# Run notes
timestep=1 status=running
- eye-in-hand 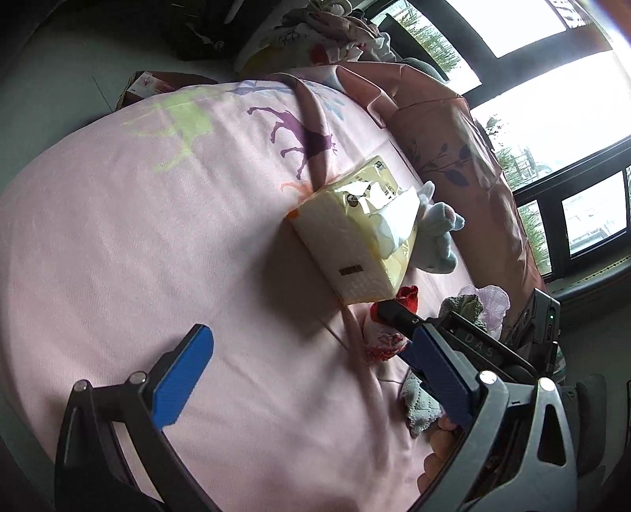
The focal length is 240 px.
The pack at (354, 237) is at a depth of 16 centimetres.
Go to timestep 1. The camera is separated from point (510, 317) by 59 centimetres.
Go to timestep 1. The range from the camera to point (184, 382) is 8 centimetres.
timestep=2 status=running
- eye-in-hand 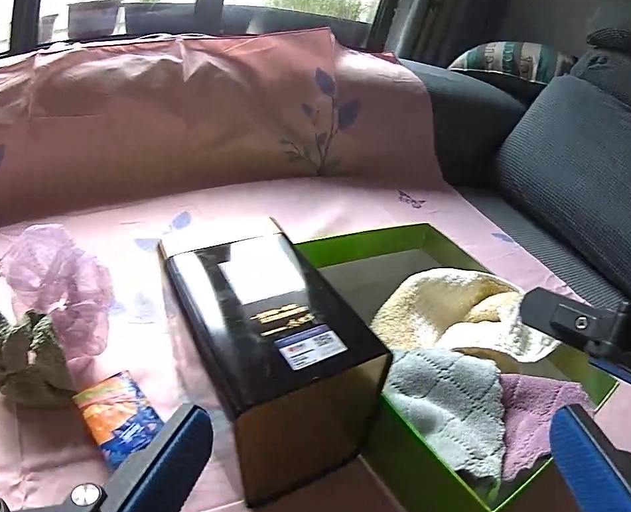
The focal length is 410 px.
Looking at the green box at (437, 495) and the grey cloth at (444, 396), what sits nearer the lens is the green box.
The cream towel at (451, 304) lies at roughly 37 centimetres from the camera.
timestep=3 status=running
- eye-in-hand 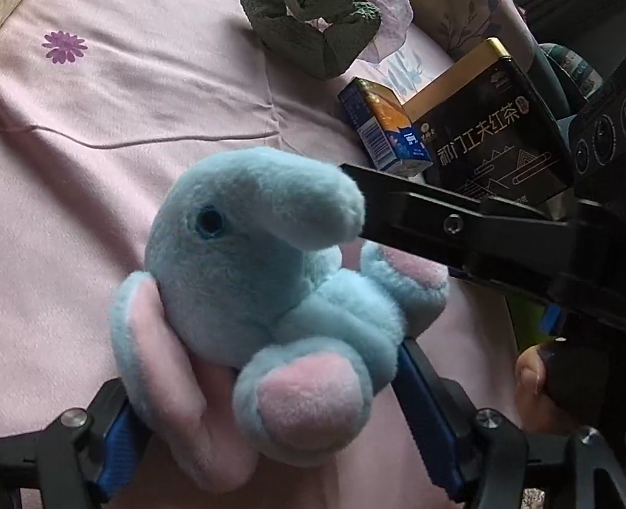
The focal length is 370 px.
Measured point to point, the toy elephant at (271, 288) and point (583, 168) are 16 centimetres apart.
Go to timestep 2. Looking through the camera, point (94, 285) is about 29 centimetres away.
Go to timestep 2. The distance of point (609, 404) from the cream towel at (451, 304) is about 23 centimetres.
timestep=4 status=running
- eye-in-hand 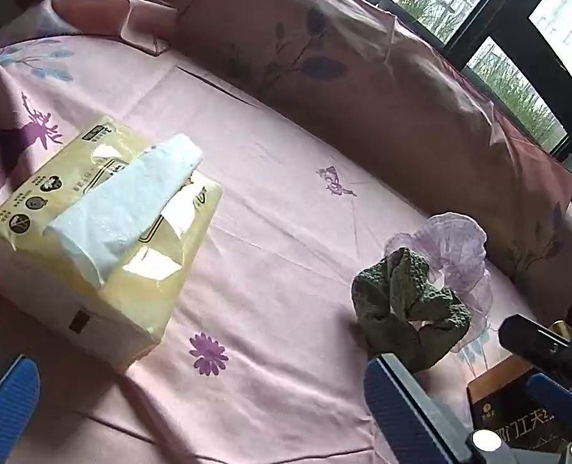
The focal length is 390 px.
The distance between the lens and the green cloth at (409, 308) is 29 centimetres.
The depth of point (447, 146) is 59 centimetres.
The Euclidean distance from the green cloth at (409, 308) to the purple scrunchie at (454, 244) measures 9 centimetres.
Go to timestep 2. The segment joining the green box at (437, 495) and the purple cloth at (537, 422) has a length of 9 centimetres.
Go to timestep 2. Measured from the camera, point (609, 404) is 35 centimetres away.
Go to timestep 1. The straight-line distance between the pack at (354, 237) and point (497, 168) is 61 centimetres.
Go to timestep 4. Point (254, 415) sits 21 centimetres from the camera.
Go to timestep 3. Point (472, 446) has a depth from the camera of 7 centimetres.
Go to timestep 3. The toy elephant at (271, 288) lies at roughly 9 centimetres from the camera.
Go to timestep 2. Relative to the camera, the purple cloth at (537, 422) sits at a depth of 24 centimetres.
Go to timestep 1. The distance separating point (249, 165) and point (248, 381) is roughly 15 centimetres.
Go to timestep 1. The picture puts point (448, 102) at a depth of 42 centimetres.
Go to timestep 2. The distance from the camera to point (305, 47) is 63 centimetres.
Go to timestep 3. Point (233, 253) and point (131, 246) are 6 centimetres apart.
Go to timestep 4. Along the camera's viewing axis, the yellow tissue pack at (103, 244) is 14 centimetres out.
